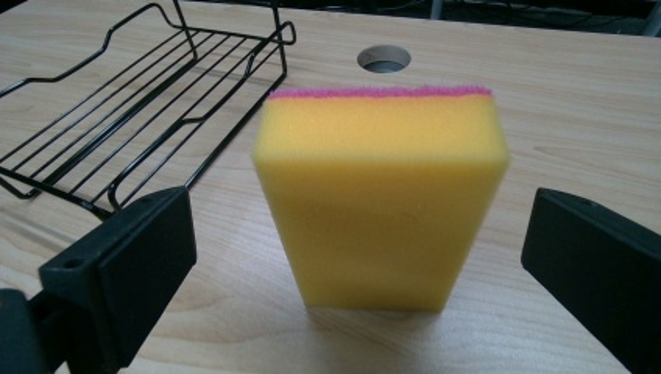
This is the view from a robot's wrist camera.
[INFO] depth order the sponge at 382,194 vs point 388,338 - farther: point 388,338
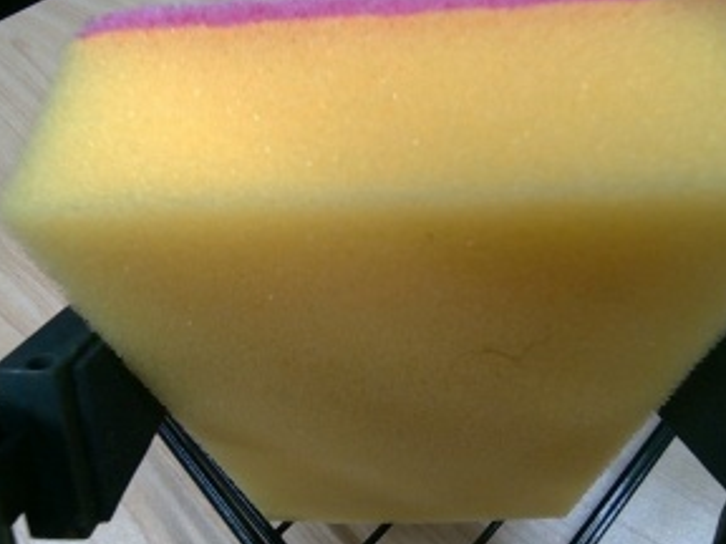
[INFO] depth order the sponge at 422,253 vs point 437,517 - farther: point 437,517
